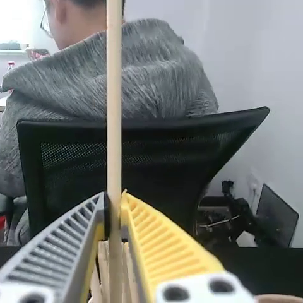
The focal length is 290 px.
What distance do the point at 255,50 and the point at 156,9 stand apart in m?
0.59

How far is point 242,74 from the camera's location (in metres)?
1.41

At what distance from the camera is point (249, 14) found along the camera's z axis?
1.34 meters

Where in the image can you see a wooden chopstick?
(114, 94)

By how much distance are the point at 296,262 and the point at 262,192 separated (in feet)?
3.01

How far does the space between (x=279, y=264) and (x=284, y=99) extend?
0.87m

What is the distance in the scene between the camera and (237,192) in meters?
1.52

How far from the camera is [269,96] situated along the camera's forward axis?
1246mm

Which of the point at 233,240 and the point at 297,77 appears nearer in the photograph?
the point at 297,77

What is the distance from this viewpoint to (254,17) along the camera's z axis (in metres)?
1.31

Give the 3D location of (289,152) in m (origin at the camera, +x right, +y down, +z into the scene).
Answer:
(0.525, 0.003, 1.153)

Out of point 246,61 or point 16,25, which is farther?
point 16,25

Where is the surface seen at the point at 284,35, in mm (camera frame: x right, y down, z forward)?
(508, -448, 1149)

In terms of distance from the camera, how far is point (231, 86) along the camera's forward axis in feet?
4.94

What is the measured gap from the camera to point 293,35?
1103 millimetres

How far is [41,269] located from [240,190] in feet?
4.91

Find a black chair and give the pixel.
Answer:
[140,158]

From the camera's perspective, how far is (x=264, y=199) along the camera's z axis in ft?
4.32

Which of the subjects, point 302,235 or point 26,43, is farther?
point 26,43
